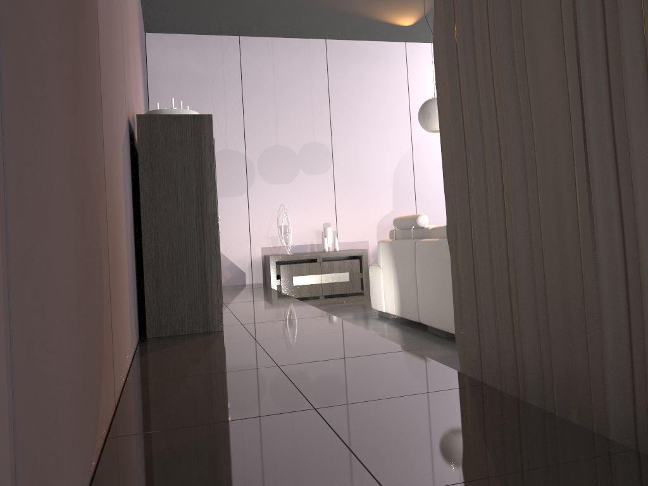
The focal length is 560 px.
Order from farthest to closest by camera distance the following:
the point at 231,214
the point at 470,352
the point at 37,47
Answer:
1. the point at 231,214
2. the point at 470,352
3. the point at 37,47

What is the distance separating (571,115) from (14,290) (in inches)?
50.2

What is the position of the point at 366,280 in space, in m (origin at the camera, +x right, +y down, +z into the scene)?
(0.46, 0.71, 6.06)

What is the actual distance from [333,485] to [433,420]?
386mm

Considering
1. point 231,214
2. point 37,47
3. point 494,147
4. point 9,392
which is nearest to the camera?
point 9,392

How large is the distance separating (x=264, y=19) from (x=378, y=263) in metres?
2.85

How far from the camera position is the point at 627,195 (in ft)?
4.17

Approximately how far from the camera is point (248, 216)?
6.17 meters

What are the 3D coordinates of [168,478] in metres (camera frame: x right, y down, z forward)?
(-0.29, 0.50, 1.06)

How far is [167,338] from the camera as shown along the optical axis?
8.65 ft

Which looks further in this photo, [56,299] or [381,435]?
[381,435]

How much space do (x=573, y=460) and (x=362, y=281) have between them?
5.07m

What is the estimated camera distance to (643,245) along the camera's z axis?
3.97 ft

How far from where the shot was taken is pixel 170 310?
270cm

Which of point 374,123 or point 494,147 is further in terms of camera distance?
point 374,123

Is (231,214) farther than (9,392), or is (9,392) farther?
(231,214)

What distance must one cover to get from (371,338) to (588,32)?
1.45 metres

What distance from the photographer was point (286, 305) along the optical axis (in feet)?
11.9

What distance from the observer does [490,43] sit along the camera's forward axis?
172 cm

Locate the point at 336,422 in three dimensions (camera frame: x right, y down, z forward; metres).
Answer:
(0.03, 0.49, 1.32)

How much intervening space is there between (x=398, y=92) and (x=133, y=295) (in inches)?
194

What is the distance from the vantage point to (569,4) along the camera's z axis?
139cm

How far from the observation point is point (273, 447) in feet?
3.90
